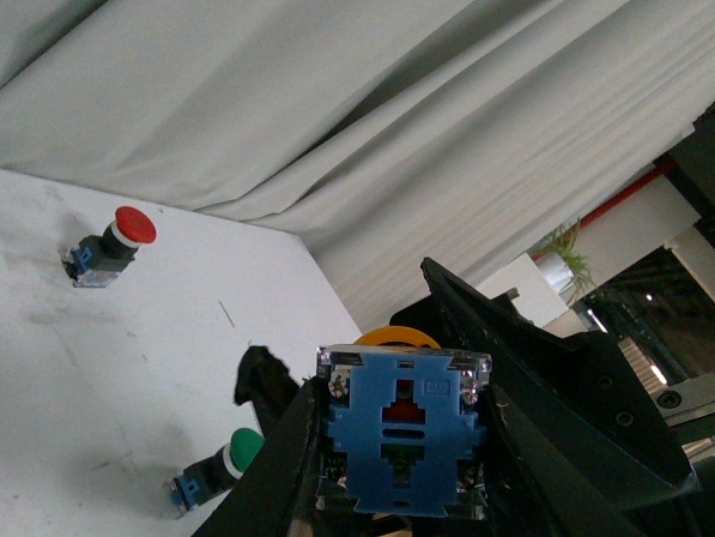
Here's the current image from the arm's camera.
the red-capped button seen at (120, 239) z-depth: 0.382 m
the surface at (32, 170) distance from viewpoint: 0.427 m
the surface at (25, 283) depth value: 0.361 m
